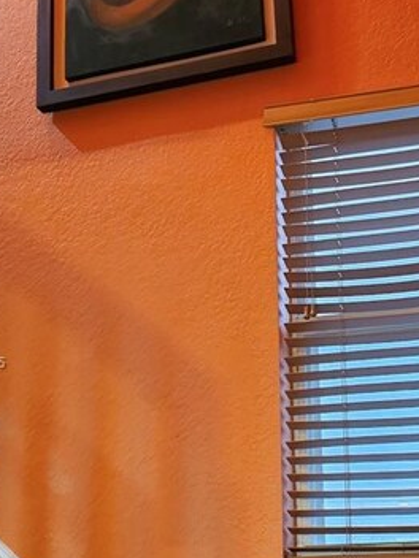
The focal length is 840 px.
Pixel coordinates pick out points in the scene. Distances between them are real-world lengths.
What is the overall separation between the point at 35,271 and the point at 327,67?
37.1 inches

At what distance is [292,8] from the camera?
2253mm

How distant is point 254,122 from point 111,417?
0.84 metres

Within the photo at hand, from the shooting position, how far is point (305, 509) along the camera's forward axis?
190 centimetres

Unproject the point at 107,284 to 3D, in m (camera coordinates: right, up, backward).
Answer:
(-0.26, -0.02, -2.26)

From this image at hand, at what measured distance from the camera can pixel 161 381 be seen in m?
2.11

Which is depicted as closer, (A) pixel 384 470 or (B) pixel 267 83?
(A) pixel 384 470

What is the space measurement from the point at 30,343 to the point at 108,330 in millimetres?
227

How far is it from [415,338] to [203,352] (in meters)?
0.52

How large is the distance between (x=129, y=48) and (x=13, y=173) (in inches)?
18.7

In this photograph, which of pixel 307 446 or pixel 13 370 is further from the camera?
pixel 13 370

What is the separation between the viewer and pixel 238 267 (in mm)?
2121

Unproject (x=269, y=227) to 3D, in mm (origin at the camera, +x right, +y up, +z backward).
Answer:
(152, 126, -2122)

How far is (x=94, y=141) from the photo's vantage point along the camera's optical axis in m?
2.40

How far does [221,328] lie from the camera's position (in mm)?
2088

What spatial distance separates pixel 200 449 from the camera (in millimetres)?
2016

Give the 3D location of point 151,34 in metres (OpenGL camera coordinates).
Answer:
(-0.15, 0.65, -2.36)

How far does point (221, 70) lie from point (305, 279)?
1.98 ft

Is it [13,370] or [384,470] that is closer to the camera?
[384,470]

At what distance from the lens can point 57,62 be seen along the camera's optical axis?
2.46 metres

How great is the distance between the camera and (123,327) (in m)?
2.20
